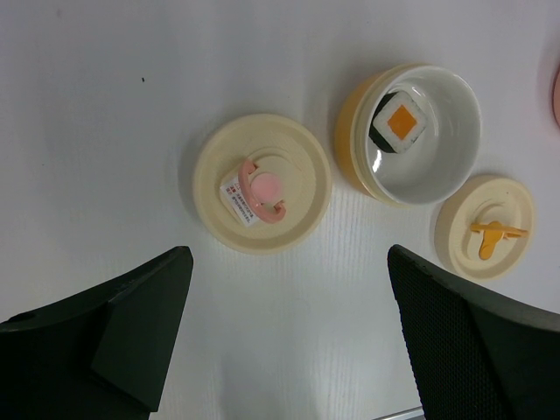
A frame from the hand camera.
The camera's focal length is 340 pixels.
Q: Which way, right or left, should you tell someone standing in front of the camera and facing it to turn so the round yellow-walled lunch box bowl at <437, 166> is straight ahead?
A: left
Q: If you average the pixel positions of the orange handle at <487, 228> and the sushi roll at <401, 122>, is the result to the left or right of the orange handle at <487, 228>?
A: left
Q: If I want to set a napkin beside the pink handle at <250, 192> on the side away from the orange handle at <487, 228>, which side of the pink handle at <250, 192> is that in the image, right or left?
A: left
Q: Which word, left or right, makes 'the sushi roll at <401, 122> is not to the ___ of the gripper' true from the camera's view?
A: left
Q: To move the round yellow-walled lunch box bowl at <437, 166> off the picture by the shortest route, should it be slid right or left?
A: right
